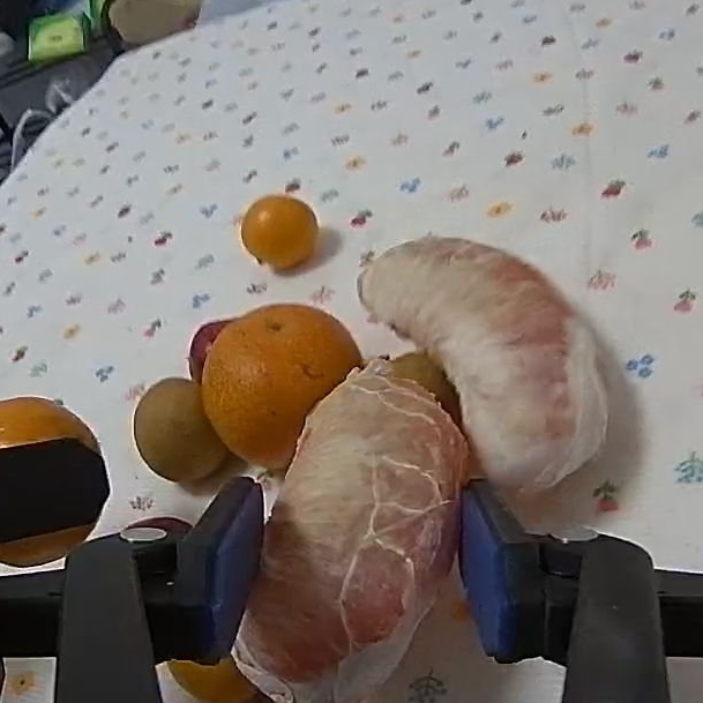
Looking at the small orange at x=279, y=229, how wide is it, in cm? 2.7 cm
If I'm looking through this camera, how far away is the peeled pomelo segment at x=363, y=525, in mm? 131 mm
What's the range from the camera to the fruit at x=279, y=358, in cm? 20.9 cm
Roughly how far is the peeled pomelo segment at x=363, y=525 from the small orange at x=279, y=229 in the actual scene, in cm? 16.7 cm
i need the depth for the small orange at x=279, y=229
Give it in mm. 286 mm
